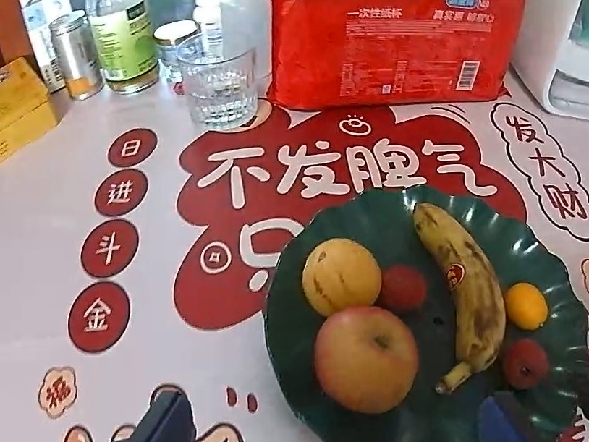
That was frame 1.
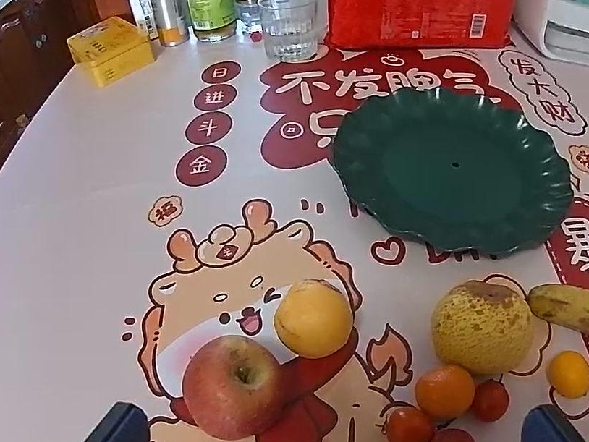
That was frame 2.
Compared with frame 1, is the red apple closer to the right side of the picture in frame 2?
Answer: no
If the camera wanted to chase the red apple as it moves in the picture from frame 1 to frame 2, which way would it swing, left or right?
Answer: left
